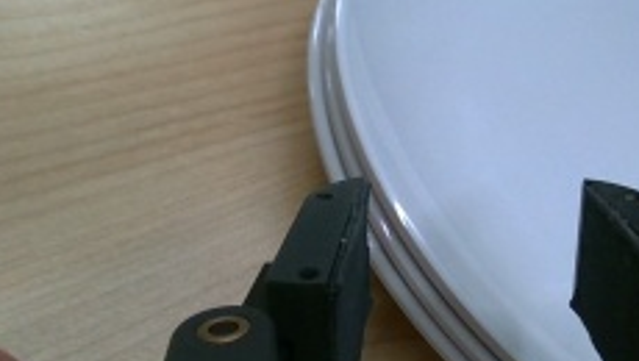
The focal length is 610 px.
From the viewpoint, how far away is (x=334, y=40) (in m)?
0.135

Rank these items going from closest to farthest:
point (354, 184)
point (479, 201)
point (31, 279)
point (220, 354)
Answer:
point (220, 354)
point (354, 184)
point (31, 279)
point (479, 201)

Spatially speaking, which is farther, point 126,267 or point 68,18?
point 68,18

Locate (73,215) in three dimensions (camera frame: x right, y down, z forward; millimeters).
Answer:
(-49, 7, 132)

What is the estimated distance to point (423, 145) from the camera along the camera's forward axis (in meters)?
0.143

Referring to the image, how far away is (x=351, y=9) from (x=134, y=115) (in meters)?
0.056

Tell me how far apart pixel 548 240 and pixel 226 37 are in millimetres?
101

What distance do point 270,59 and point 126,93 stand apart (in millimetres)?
39

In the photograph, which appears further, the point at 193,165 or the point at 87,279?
the point at 193,165

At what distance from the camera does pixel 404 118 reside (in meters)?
0.144

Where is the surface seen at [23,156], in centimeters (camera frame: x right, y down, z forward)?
(-6.0, -0.5, 13.6)

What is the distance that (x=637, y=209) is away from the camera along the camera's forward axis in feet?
0.263

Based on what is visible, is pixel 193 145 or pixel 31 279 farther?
pixel 193 145

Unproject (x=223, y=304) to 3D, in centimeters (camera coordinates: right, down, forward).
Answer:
(-1.9, 2.6, 12.9)

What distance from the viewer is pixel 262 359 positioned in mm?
65

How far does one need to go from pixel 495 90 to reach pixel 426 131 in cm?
4.0

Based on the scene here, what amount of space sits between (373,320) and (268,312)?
0.218 feet

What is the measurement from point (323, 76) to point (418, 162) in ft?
0.093

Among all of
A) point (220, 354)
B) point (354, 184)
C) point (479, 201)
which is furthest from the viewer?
point (479, 201)

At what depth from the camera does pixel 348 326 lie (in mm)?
80

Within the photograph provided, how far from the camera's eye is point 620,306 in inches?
3.03

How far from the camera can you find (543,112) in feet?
0.585

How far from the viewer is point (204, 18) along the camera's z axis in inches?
6.73
